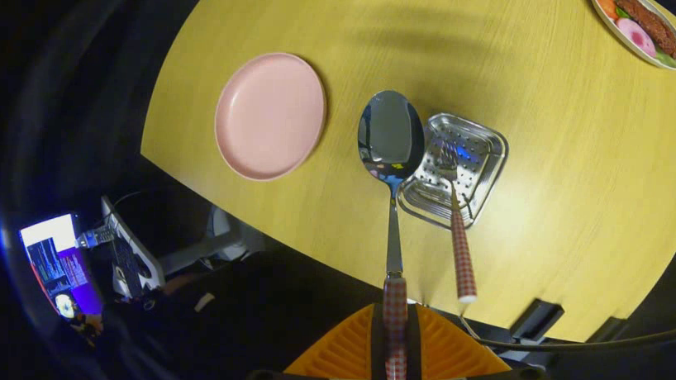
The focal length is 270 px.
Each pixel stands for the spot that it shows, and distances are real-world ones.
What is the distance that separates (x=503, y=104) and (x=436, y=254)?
23.2 centimetres

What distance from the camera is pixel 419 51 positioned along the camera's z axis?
0.956ft

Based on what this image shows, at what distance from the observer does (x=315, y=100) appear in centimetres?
35.4

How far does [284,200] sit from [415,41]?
0.318 meters

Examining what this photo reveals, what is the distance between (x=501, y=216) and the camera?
27.8 cm

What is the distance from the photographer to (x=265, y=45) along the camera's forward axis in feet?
1.272

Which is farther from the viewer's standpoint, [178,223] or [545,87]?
[178,223]

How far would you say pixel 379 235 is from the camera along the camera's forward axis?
0.354 metres

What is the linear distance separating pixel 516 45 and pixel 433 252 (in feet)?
1.083

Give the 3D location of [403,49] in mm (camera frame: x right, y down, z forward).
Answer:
(73, -211, 300)

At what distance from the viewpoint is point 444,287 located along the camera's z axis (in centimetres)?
32.5

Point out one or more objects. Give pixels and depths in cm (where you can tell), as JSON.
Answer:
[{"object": "holder", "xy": [482, 159], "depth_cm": 25.7}, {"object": "spoon", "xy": [392, 141]}, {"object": "fork", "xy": [460, 242]}, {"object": "table", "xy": [590, 166], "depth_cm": 21.6}]

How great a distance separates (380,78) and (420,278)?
0.311 m

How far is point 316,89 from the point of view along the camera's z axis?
348 mm

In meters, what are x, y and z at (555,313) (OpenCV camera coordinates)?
(0.284, 0.195, 0.240)

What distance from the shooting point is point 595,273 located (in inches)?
8.77

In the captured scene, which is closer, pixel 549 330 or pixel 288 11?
pixel 549 330

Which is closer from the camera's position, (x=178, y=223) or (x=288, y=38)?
(x=288, y=38)
